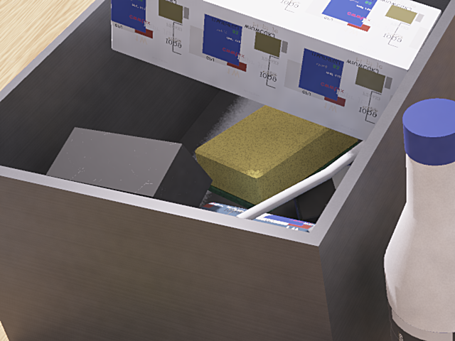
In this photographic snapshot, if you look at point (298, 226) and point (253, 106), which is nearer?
point (298, 226)

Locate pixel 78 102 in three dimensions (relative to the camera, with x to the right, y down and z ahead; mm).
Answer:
(-108, -49, 744)

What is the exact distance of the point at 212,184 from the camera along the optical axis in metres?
0.743

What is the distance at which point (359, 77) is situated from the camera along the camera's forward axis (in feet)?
2.121

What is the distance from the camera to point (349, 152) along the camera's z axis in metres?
0.665

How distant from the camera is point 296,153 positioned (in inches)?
28.20

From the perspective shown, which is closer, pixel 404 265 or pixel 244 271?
pixel 404 265

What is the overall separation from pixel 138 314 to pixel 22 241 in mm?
86

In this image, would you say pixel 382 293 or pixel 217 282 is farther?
pixel 382 293

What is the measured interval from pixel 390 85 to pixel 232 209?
0.428ft

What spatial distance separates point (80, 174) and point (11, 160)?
5.1cm

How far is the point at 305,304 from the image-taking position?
0.549 meters

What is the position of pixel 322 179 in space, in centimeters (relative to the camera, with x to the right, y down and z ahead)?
(5.9, 0.6, 64.4)

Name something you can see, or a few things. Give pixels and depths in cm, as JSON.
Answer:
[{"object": "block", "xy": [132, 166], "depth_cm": 65.5}]

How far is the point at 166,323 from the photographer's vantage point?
2.046 ft

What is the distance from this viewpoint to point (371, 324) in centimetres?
61.5

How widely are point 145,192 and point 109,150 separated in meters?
0.054

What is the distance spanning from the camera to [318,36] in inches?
25.32
